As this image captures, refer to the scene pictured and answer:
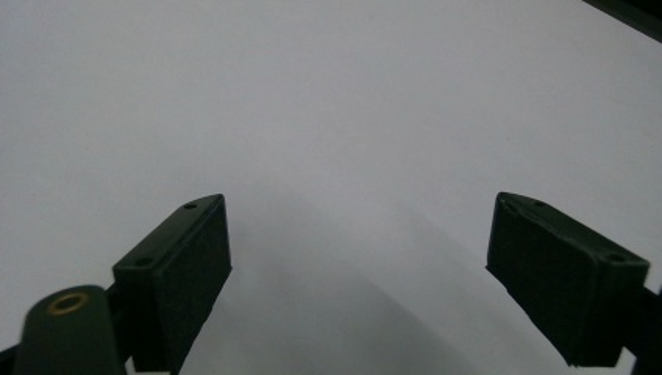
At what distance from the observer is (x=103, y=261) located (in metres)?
0.109

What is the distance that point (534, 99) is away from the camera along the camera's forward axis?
0.234 meters

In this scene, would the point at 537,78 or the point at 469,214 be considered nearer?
the point at 469,214

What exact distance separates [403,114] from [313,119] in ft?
0.175

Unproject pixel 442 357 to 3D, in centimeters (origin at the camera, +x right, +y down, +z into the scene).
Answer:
(4.0, 6.1, 12.0)

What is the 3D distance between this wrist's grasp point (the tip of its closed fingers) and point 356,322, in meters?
0.042

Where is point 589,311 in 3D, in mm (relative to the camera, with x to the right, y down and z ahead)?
(50, 24, 65)

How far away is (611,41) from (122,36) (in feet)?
1.358

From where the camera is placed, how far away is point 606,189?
19.8 centimetres

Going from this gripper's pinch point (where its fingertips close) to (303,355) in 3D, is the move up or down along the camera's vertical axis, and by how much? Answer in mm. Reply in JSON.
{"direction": "down", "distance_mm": 48}

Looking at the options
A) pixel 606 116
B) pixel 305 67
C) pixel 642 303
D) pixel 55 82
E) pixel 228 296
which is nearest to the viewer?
pixel 642 303

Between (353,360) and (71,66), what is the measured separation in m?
0.170

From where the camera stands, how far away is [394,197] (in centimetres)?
15.5

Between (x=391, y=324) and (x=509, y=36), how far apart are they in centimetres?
26.6

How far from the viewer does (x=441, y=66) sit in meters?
0.226

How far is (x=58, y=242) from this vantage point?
0.357 ft

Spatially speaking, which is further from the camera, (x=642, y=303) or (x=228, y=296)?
(x=228, y=296)

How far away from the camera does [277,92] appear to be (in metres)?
0.173

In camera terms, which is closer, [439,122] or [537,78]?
[439,122]

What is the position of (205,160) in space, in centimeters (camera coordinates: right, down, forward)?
(-5.2, -1.1, 14.0)

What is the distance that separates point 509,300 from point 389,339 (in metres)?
0.058

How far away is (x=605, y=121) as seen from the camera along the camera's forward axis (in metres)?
0.242

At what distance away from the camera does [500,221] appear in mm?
90

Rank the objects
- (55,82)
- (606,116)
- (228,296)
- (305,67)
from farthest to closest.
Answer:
(606,116), (305,67), (55,82), (228,296)

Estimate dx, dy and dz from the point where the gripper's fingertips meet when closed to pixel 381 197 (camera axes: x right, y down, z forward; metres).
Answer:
(0.014, -0.002, 0.040)

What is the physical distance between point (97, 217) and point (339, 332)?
9.2 cm

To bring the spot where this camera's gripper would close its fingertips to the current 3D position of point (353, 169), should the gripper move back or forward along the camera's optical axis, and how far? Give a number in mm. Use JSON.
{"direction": "forward", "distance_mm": 45}
